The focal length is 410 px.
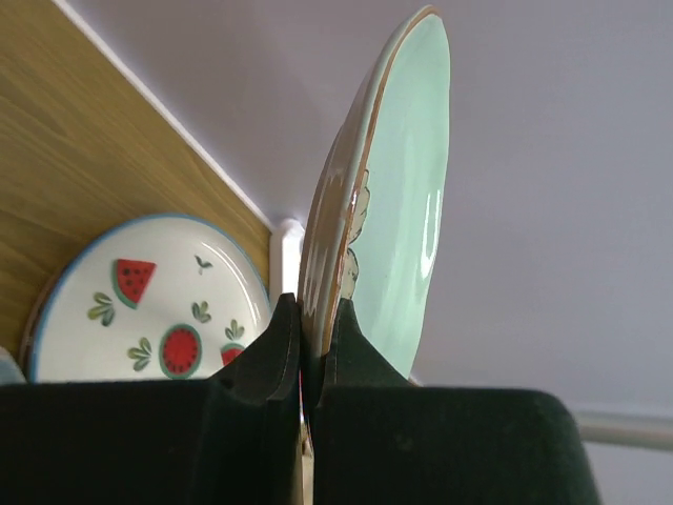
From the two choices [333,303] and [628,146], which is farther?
[628,146]

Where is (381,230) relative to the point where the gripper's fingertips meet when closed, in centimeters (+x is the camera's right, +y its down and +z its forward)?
(2.7, -3.2, 5.0)

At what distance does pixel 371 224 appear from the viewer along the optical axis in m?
0.187

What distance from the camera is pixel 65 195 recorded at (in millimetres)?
261

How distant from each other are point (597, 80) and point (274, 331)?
284 mm

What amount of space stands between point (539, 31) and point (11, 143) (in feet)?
1.058

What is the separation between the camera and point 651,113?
283 millimetres

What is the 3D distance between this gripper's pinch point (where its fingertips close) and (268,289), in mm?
289

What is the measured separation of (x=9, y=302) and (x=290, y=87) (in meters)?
0.228

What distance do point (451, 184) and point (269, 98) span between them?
174 millimetres

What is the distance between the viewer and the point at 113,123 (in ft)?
0.970

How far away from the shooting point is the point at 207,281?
339 millimetres

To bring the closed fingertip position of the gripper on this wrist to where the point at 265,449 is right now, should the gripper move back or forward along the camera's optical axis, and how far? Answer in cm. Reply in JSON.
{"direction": "back", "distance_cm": 9.7}

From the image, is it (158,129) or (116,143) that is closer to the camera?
(116,143)

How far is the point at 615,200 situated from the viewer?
0.356 m

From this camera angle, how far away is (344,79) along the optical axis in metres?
0.299

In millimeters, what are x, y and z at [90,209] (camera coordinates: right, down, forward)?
(-167, -32, 274)

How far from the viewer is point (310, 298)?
107 mm

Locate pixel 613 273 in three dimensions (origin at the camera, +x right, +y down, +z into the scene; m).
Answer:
(0.298, 0.017, 0.443)

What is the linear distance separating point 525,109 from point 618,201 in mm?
138

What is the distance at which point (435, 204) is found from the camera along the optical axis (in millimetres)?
242

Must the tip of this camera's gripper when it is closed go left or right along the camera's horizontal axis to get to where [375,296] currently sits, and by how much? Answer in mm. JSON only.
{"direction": "right", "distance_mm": 25}

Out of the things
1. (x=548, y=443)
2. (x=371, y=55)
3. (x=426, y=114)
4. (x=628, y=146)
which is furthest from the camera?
(x=628, y=146)

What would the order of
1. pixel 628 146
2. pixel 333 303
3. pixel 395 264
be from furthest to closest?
pixel 628 146 > pixel 395 264 > pixel 333 303

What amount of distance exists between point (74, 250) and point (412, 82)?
0.231 m

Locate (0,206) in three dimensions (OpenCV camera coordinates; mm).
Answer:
(-190, -29, 229)

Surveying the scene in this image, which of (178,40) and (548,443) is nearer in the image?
(548,443)
